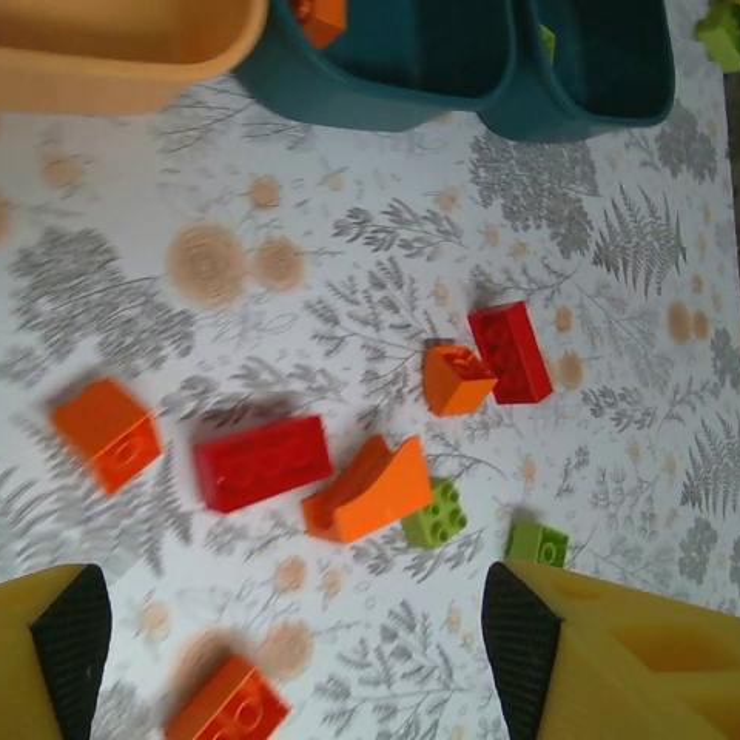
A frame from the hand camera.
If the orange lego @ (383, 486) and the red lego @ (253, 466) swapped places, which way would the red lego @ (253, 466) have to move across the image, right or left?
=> Right.
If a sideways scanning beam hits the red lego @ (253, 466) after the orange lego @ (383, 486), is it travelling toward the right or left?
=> Left.
